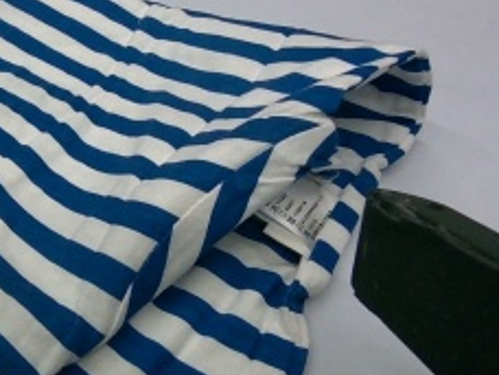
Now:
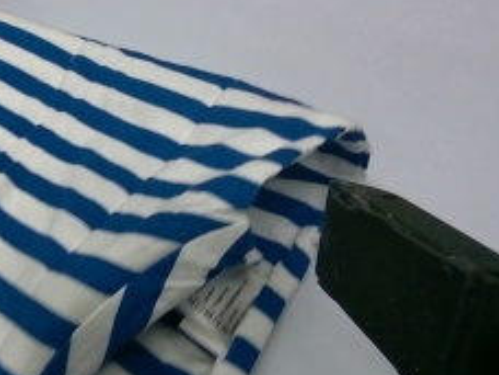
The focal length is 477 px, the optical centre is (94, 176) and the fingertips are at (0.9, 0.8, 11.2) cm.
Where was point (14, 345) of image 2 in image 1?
[116, 239]
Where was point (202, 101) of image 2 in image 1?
[268, 46]
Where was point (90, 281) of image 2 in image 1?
[185, 183]
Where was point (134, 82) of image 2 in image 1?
[200, 36]
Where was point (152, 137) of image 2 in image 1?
[222, 77]
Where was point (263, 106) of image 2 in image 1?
[330, 43]
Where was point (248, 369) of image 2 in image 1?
[330, 270]
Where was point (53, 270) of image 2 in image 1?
[145, 180]
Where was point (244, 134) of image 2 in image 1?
[313, 65]
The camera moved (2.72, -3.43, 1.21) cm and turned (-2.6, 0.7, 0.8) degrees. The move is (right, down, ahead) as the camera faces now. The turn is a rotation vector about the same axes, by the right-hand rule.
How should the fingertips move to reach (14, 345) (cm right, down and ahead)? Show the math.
In image 1: (116, 239)
Lens distortion: small
Without the rotation = (116, 239) rotated by (2.6, -0.7, -0.8) degrees = (111, 217)
Disparity in y = 217 − 345 = -128 px
Pixels from centre = 217 − 176 = 41 px
Depth = (focal length × move down − pixels from centre × move ahead) / disparity = (477 × (-3.43) − 41 × 1.21) / (-128) = (-1636.11 − 49.61) / (-128) = -1685.72 / (-128) = 13.2 cm
Right of the camera = (x − centre x) × depth / focal length = (14 − 94) × 13.2 / 477 = -2.2 cm
Down from the camera = (y − centre y) × depth / focal length = (345 − 176) × 13.2 / 477 = 4.7 cm
Offset = (right, down, depth) − fingertips = (-2.2, 4.7, 13.2) − (0.9, 0.8, 11.2) = (-3.1, 3.9, 2.0) cm
Is that point where the fingertips would close? no
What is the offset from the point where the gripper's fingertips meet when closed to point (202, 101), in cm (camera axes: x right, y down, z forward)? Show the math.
In image 1: (268, 46)
Lens distortion: small
Without the rotation = (268, 46) rotated by (2.6, -0.7, -0.8) degrees = (262, 21)
Disparity in y = 21 − 101 = -80 px
Pixels from centre = 21 − 176 = -155 px
Depth = (focal length × move down − pixels from centre × move ahead) / disparity = (477 × (-3.43) − (-155) × 1.21) / (-80) = (-1636.11 − (-187.55)) / (-80) = -1448.56 / (-80) = 18.1 cm
Right of the camera = (x − centre x) × depth / focal length = (202 − 94) × 18.1 / 477 = 4.1 cm
Down from the camera = (y − centre y) × depth / focal length = (101 − 176) × 18.1 / 477 = -2.8 cm
Offset = (right, down, depth) − fingertips = (4.1, -2.8, 18.1) − (0.9, 0.8, 11.2) = (3.2, -3.6, 6.9) cm
Is that point where the fingertips would close? no
